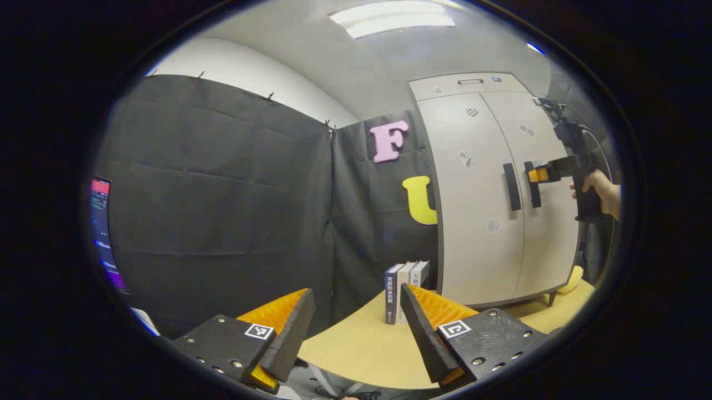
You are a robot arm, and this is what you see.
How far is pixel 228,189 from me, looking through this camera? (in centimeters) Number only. 69.4
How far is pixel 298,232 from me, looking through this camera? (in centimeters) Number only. 103.7
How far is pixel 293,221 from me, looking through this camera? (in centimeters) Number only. 101.9
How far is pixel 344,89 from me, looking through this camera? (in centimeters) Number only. 225.9
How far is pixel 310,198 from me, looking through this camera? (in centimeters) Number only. 117.8
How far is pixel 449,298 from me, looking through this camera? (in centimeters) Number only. 43.6
